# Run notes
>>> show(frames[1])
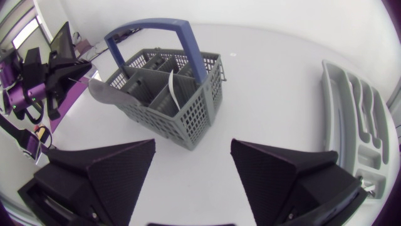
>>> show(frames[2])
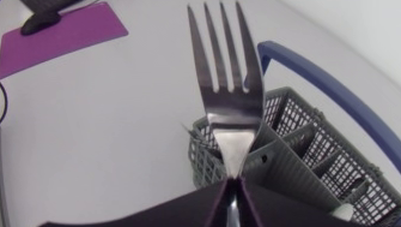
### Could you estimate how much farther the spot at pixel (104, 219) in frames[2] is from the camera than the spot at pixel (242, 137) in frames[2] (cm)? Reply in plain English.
How much farther the spot at pixel (104, 219) in frames[2] is than the spot at pixel (242, 137) in frames[2] from the camera: 21.3 centimeters.

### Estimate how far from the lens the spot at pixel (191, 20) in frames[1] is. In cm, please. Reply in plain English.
The distance from the camera to the spot at pixel (191, 20) in frames[1] is 70.6 centimeters.

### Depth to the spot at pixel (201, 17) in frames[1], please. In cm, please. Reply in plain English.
The spot at pixel (201, 17) in frames[1] is at a depth of 66.1 centimeters.

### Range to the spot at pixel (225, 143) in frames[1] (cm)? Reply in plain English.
The spot at pixel (225, 143) in frames[1] appears at a camera distance of 26.0 centimeters.

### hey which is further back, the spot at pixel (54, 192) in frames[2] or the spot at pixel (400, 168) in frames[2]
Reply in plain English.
Seen from the camera, of the spot at pixel (54, 192) in frames[2] and the spot at pixel (400, 168) in frames[2] the further one is the spot at pixel (54, 192) in frames[2].

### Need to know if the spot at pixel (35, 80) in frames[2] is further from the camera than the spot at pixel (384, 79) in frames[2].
no

